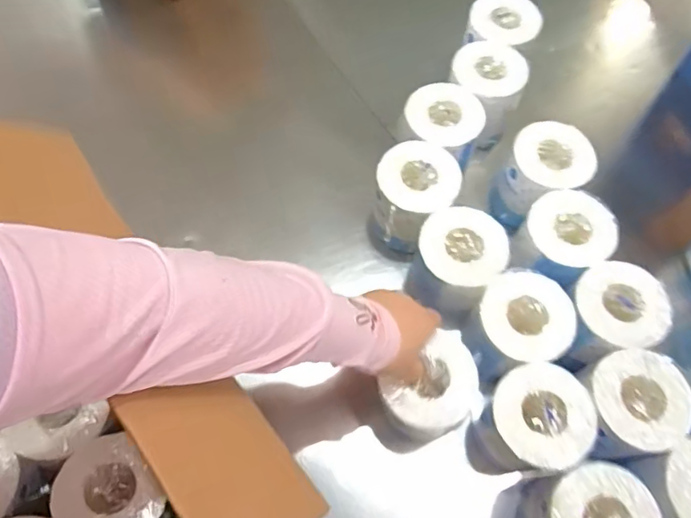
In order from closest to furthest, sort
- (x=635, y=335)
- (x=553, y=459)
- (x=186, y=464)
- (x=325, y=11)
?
(x=186, y=464)
(x=553, y=459)
(x=635, y=335)
(x=325, y=11)

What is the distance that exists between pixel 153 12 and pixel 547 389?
97.0cm

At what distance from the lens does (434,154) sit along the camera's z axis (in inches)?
25.61

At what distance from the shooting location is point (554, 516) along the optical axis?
482 mm

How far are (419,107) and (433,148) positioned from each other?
2.82 inches

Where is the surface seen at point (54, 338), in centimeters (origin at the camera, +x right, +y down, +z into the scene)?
(-13.5, 3.7, 24.7)

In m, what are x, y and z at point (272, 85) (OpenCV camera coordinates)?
(-0.153, -0.362, 1.114)

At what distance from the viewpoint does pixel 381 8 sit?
178.5 cm

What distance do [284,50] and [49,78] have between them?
490mm

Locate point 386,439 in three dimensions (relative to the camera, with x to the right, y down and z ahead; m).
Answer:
(0.050, 0.217, 0.641)

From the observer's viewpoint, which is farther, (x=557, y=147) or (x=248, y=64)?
(x=248, y=64)

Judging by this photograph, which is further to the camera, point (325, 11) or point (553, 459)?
point (325, 11)

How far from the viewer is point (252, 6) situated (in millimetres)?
1016

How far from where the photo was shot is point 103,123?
1.16 meters

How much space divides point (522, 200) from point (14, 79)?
1030 millimetres

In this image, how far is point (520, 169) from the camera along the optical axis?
658mm

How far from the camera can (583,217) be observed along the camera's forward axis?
615 millimetres

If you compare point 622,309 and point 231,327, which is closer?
point 231,327

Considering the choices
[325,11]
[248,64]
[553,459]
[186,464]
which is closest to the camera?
[186,464]

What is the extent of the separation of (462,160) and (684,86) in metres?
0.50

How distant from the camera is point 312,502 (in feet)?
1.21

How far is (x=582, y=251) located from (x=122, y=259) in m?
0.49

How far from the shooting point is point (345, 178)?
1176mm
